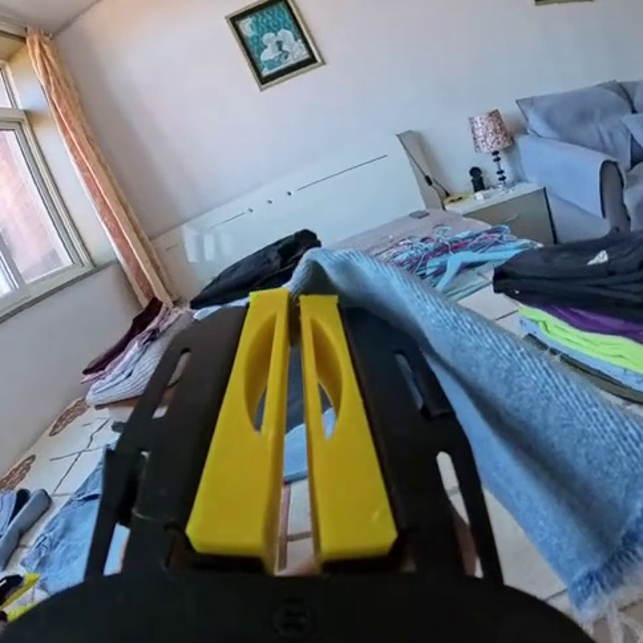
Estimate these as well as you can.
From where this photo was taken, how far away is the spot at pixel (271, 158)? 242.8 centimeters
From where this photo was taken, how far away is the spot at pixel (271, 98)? 228.3 centimeters
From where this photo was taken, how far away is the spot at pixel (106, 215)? 216.3 centimeters
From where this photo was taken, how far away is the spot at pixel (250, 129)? 235.6 centimeters
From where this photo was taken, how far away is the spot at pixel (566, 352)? 58.9 centimeters
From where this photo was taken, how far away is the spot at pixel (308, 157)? 242.1 centimeters
